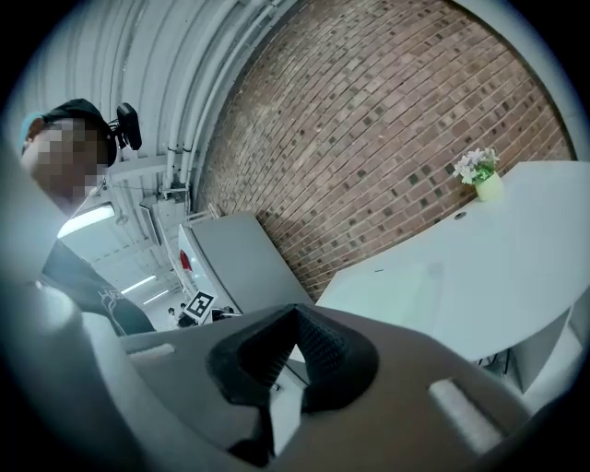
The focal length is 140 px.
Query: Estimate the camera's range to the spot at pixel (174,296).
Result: Its depth is about 257.2 centimetres.
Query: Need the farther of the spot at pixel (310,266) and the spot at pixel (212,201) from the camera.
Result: The spot at pixel (212,201) is farther.
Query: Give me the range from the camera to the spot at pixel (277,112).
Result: It's 75.4 centimetres away.
